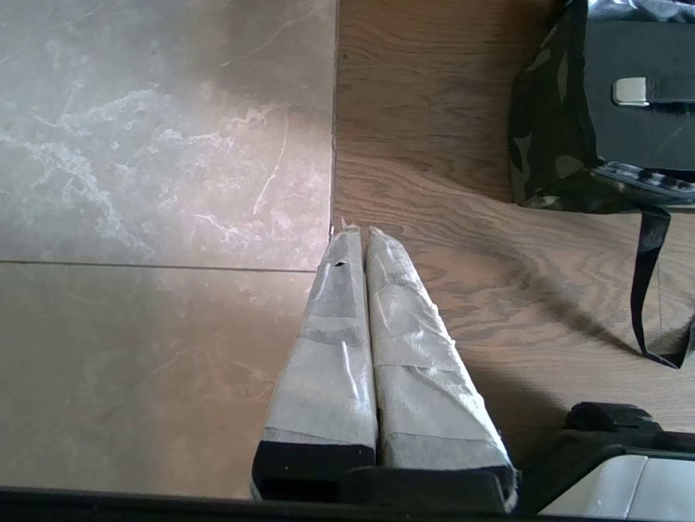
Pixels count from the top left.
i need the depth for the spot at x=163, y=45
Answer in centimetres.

about 64.7cm

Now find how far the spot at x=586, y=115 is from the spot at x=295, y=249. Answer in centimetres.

about 36.4cm

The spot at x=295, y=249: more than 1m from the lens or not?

nope

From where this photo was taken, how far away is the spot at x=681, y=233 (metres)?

about 0.658m

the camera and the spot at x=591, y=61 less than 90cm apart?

yep

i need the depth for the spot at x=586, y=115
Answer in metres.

about 0.504m

